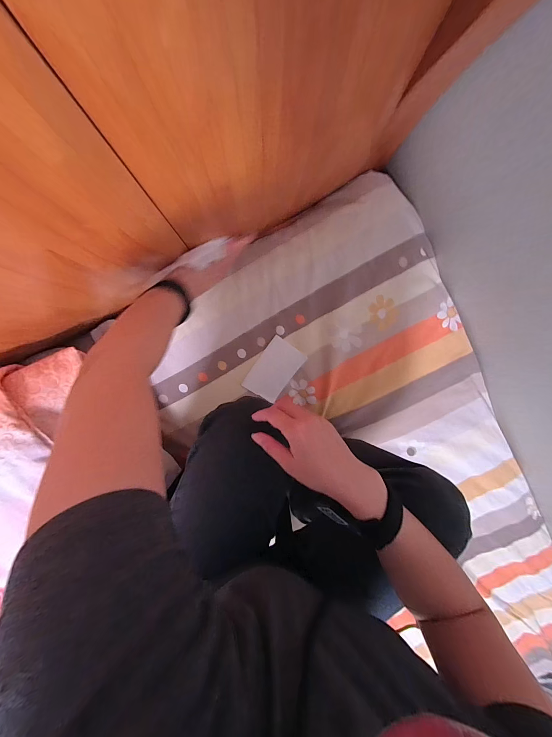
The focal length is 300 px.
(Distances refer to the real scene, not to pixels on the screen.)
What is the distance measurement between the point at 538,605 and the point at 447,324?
0.818 m

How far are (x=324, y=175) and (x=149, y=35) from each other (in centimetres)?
33.8

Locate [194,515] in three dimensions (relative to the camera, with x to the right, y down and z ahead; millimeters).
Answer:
(-119, 214, 434)

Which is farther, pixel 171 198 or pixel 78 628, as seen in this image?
pixel 171 198

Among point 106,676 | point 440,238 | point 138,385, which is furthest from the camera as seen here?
point 440,238

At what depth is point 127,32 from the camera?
165mm

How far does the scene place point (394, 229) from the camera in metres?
0.592

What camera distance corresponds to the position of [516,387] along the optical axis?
2.072 feet

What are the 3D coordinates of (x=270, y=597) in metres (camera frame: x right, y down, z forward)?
(-0.004, 0.192, 0.250)

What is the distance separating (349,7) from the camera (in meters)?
0.215

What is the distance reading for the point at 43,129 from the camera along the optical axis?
18.9cm

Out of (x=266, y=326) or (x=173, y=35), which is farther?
(x=266, y=326)

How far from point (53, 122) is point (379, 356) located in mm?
625

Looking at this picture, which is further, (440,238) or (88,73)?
(440,238)

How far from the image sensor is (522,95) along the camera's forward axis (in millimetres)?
358

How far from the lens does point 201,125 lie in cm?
24.1

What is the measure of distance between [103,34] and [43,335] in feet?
1.444

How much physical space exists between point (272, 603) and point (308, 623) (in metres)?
0.032

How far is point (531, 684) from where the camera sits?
26.3 cm

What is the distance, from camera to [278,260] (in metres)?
0.602

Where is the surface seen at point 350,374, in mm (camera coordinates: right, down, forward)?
(171, 14, 685)

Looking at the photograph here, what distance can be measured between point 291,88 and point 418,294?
489 millimetres

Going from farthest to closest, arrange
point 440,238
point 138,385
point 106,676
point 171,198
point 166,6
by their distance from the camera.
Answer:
point 440,238
point 171,198
point 138,385
point 166,6
point 106,676
